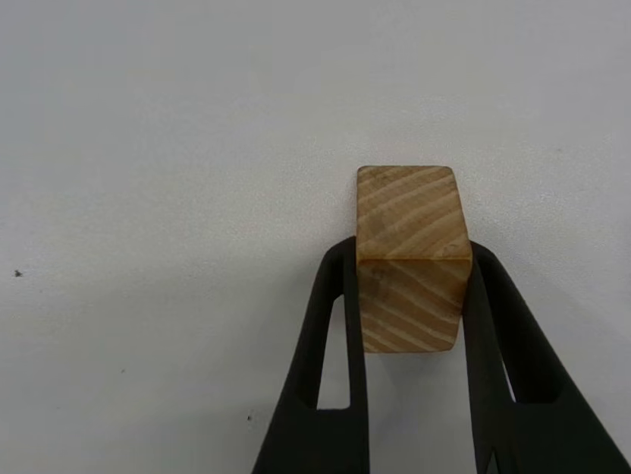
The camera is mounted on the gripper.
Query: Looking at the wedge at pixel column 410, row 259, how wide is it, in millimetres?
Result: roughly 24 millimetres
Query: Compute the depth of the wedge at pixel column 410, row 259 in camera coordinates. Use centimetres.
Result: roughly 10.1 centimetres
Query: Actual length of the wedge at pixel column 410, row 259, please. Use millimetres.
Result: roughly 47 millimetres
